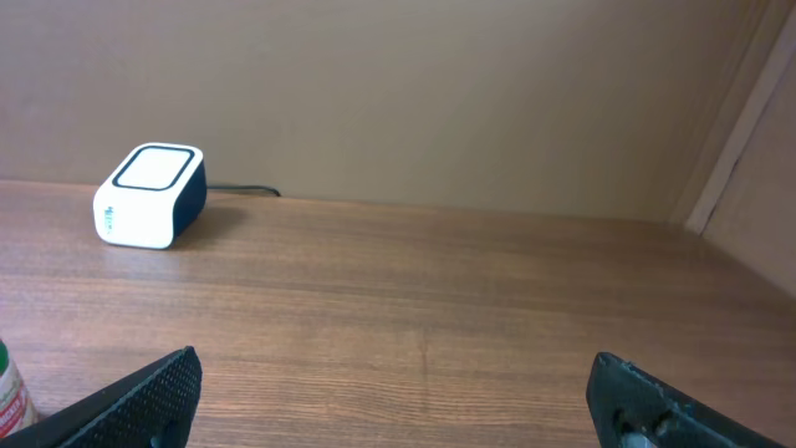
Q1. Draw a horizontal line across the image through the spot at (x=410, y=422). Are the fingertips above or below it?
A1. above

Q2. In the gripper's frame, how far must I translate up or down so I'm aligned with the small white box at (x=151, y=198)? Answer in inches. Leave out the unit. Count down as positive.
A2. 3.5

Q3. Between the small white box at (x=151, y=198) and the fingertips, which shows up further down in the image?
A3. the fingertips

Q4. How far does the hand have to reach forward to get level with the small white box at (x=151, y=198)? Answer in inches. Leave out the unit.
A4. 13.4

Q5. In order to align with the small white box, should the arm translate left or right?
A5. left

